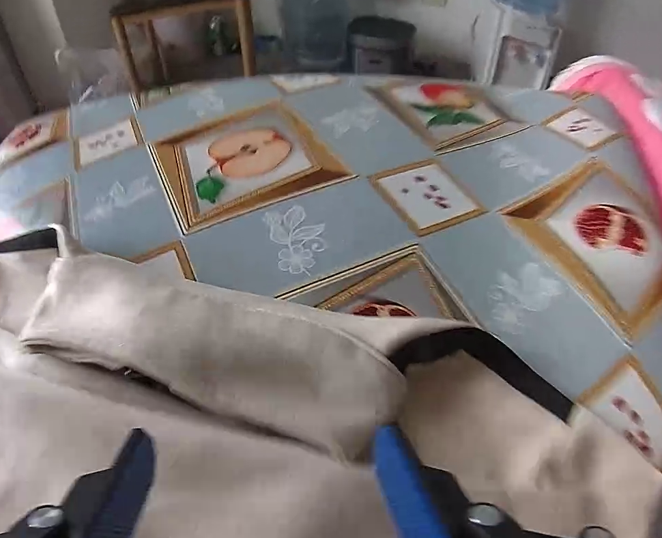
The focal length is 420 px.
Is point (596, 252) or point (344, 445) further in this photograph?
point (596, 252)

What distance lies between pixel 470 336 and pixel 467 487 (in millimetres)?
73

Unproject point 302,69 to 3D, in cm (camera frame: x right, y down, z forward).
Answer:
(-8.1, -77.2, 149.7)

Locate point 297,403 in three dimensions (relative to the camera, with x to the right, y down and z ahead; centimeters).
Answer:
(-1.4, 5.8, 17.4)

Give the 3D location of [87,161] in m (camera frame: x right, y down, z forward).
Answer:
(-0.221, -0.109, 0.336)

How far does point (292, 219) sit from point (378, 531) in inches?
7.96

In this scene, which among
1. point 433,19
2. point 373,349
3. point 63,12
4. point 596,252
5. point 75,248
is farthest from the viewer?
point 433,19

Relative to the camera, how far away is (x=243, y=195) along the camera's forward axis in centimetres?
30.0

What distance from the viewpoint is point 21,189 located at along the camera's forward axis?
0.314 metres

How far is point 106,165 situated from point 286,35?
4.786 feet

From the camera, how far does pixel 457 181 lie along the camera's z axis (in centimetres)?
32.0

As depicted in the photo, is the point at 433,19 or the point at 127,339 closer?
the point at 127,339

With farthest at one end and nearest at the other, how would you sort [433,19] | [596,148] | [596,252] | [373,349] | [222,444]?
[433,19]
[596,148]
[596,252]
[373,349]
[222,444]

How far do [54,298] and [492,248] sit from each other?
280 millimetres

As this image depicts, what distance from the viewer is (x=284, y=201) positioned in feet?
0.970

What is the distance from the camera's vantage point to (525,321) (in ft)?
0.771

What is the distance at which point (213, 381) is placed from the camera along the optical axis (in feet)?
0.566

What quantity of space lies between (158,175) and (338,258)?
168mm

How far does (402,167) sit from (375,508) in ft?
0.832

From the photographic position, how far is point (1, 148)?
0.378 m

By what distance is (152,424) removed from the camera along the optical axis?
0.164m

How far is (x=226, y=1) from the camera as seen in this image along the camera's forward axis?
972 mm

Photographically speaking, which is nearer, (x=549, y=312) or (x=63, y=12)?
(x=549, y=312)
